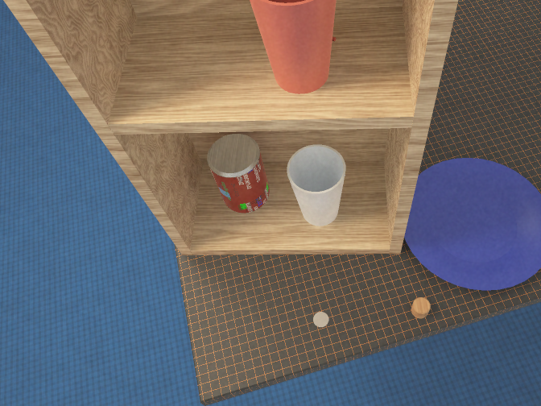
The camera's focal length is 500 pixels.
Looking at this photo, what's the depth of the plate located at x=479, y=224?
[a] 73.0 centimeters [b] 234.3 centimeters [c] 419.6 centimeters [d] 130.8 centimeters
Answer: a
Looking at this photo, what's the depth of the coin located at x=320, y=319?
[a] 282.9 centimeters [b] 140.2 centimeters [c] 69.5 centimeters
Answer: c
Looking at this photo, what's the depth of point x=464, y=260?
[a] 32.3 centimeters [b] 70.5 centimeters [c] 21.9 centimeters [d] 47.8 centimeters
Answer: b
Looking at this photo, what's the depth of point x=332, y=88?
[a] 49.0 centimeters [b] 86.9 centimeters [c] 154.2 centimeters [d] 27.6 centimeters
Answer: a
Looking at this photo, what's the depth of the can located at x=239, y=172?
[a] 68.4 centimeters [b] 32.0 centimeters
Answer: a
